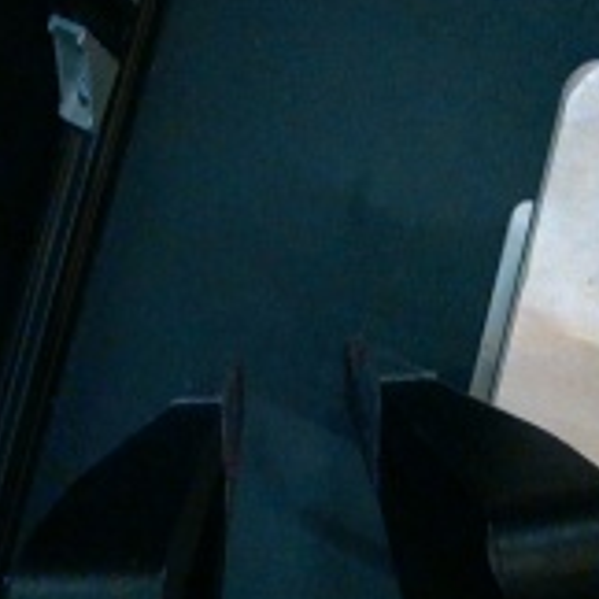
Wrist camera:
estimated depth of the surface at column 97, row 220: 30.0 centimeters
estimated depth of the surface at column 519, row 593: 7.2 centimeters
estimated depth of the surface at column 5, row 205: 27.2 centimeters
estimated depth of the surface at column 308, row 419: 26.6 centimeters
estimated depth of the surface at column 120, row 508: 8.1 centimeters
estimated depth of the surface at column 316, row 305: 27.1 centimeters
